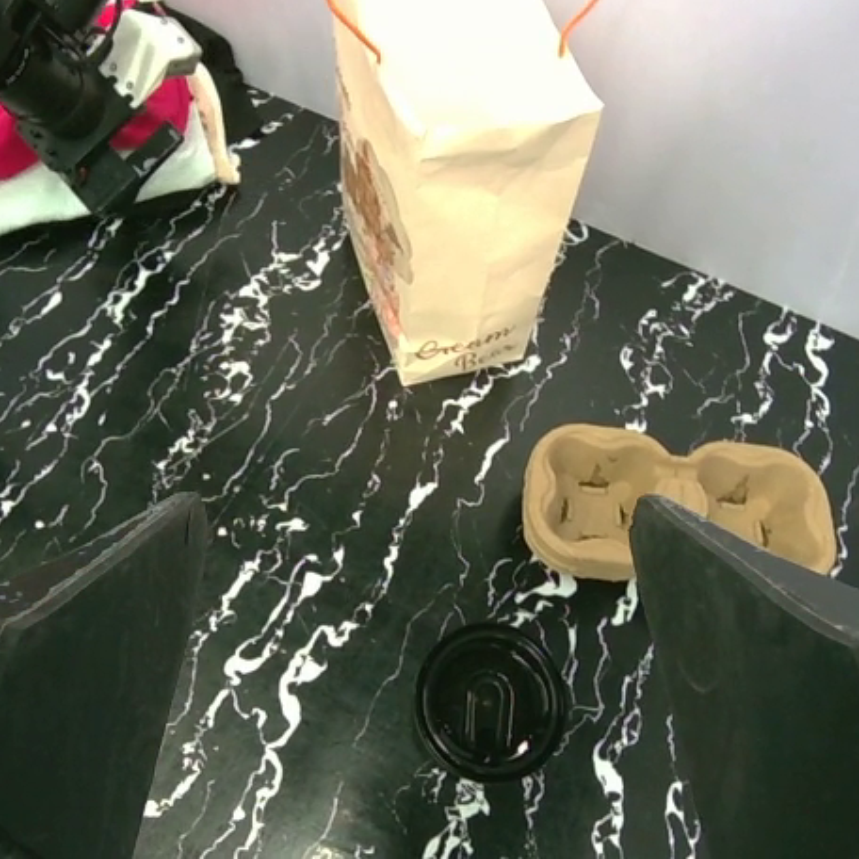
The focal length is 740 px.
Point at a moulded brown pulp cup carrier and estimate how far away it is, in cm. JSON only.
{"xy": [588, 471], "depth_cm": 55.8}
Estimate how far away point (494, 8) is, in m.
0.465
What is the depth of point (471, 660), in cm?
44.3
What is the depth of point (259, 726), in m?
0.498
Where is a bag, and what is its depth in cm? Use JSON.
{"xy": [470, 113], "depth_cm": 41.5}
